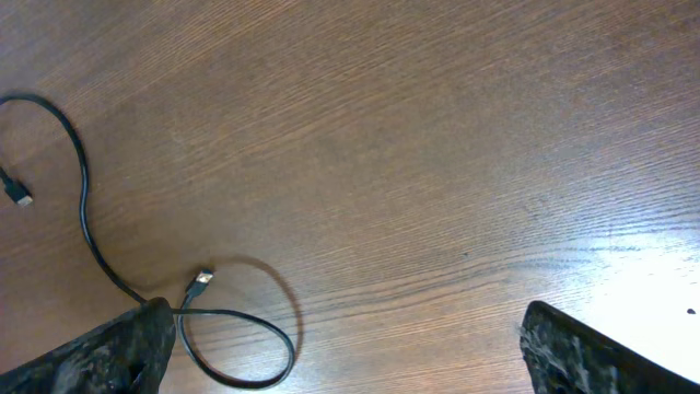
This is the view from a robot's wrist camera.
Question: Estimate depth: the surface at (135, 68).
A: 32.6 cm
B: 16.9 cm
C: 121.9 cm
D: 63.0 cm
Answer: A

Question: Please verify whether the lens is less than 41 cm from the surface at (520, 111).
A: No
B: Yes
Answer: B

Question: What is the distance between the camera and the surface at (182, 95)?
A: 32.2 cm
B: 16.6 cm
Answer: A

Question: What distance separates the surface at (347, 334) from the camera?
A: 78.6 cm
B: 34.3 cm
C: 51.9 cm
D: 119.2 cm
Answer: B

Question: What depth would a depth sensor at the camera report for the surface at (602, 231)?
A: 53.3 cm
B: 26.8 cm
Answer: B

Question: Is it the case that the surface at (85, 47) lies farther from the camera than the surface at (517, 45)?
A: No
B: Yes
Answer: B

